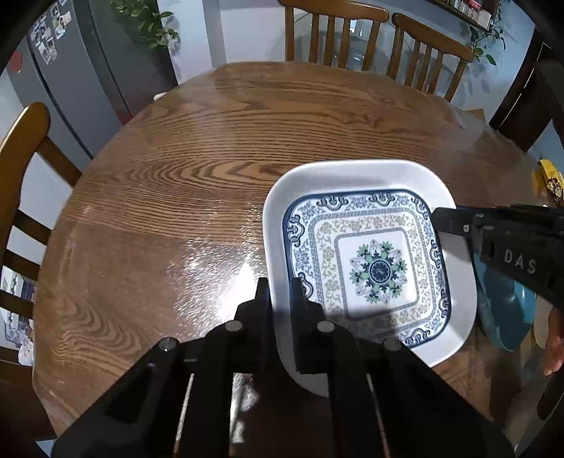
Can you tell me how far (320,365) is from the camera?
0.065 m

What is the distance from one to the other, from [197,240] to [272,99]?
191 millimetres

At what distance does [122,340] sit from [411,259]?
0.226 metres

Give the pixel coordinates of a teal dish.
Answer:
(508, 317)

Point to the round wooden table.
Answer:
(211, 169)

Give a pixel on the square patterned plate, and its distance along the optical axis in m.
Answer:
(366, 267), 0.135 m

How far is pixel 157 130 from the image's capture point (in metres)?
0.208

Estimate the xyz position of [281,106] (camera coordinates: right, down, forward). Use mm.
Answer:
(-3, -144, 221)

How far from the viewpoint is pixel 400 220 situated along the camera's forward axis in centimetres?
15.0

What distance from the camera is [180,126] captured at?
8.21 inches

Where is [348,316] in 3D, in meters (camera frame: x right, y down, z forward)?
(0.041, 0.055, 0.124)

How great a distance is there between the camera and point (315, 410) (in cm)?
10.1

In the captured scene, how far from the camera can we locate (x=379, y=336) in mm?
118

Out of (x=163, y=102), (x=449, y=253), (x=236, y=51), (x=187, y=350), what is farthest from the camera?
(x=236, y=51)

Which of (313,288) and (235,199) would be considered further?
(235,199)

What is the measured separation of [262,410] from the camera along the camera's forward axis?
0.101m

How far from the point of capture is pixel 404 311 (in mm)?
124

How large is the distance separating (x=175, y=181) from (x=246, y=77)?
0.676 feet

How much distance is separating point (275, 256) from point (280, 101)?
196mm

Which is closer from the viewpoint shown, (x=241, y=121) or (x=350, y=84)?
(x=241, y=121)
